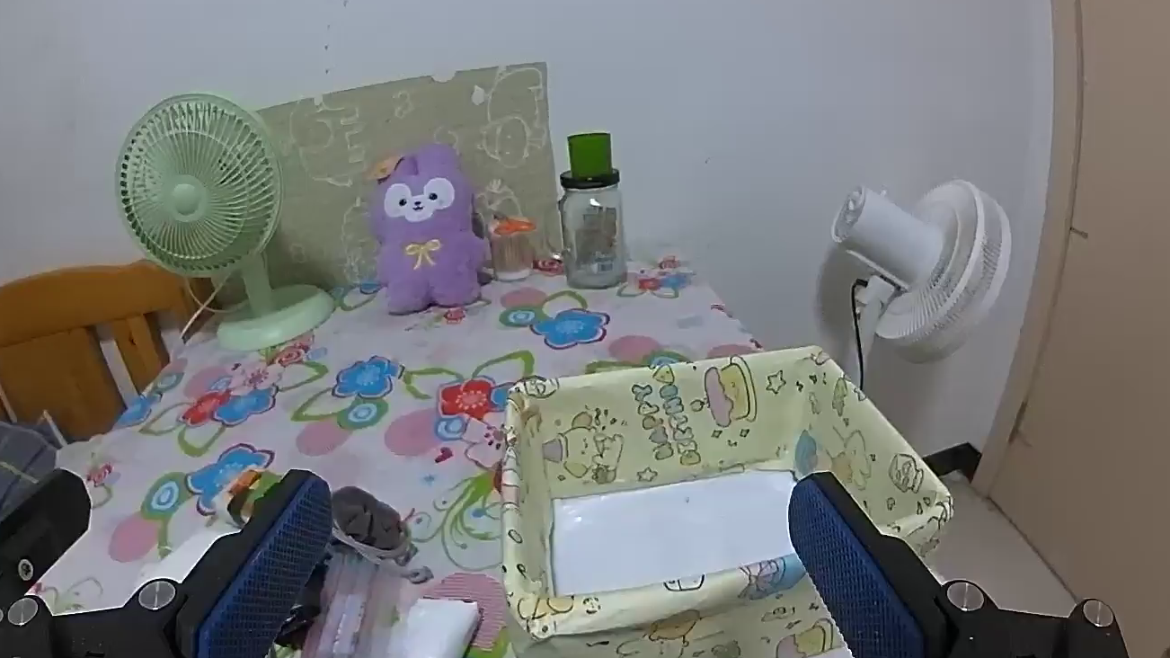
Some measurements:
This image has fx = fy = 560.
(1) Where should a highlight box go to cover the yellow patterned fabric box seen at (770, 410), left or right?
Solution: right
(2) If this photo were printed on thin paper and viewed through the back against a light, would the green fan seen at (201, 179) appear to the left or right of the white floor fan seen at (935, 256)?
Solution: right
(3) Which of the image's two halves, right or left, should you print if you want the white floor fan seen at (935, 256) out of the print?
Solution: left
(4) Placing a thin print of this photo face down on a lightbox and looking down through the paper, which side would the yellow patterned fabric box seen at (770, 410) appear on: left or right?
Solution: left
(5) If I nudge the green fan seen at (201, 179) closer to the small jar seen at (590, 207), which way does it travel in the photo, left or right?
Solution: right
